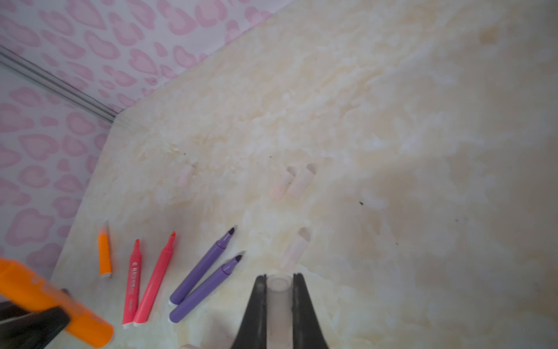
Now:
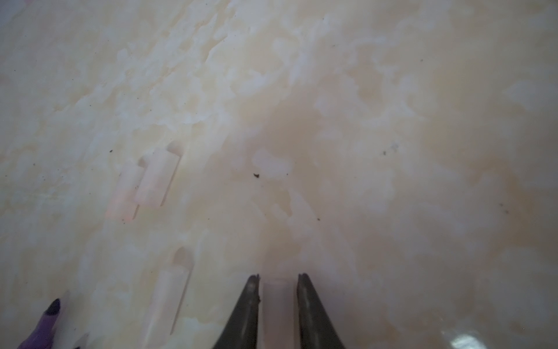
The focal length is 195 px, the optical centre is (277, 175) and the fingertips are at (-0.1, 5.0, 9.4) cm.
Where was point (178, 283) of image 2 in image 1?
[299, 246]
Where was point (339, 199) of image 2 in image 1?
[414, 238]
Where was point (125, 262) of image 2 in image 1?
[270, 223]
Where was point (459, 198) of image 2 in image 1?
[504, 268]
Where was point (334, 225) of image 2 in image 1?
[406, 251]
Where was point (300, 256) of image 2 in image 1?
[379, 260]
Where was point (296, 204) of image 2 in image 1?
[383, 230]
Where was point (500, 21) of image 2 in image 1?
out of view
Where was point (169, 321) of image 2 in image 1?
[292, 263]
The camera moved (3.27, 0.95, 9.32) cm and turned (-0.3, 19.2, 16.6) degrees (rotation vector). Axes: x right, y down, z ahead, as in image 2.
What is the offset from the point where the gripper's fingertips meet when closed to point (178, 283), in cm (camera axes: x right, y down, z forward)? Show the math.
Same point in image 1: (299, 246)
Lens distortion: small
With the camera's turn undone = (299, 246) rotated by (0.3, -19.2, -16.6) degrees = (253, 245)
Disparity in x = 253 - 178 = 75 px
Pixels from centre = 253 - 277 = -24 px
Depth = (focal length * move right - pixels from centre * move ahead) / disparity = (195 * 3.27 - (-24) * 9.32) / 75 = (637.65 - (-223.68)) / 75 = 861.33 / 75 = 11.5 cm
Right of the camera ≈ -5.8 cm
Down from the camera ≈ 6.0 cm
Offset = (right, down, depth) - fingertips = (-5.8, 6.0, 11.5) - (-0.1, 5.0, 9.4) = (-5.7, 1.0, 2.1) cm
Would closing now pinch that exact spot? no
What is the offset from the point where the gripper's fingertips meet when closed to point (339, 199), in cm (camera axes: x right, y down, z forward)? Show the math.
Same point in image 1: (414, 238)
Lens distortion: small
With the camera's turn undone = (414, 238) rotated by (0.3, -19.2, -16.6) degrees = (343, 200)
Disparity in x = 343 - 339 = 4 px, too small to triangulate
Depth ≈ 10.3 cm
Right of the camera = (x - centre x) * depth / focal length = (339 - 277) * 10.3 / 195 = 3.3 cm
Down from the camera = (y - centre y) * depth / focal length = (199 - 175) * 10.3 / 195 = 1.3 cm
Offset = (right, down, depth) - fingertips = (3.3, 1.3, 10.3) - (-0.1, 5.0, 9.4) = (3.4, -3.7, 0.9) cm
Would closing now pinch that exact spot? no
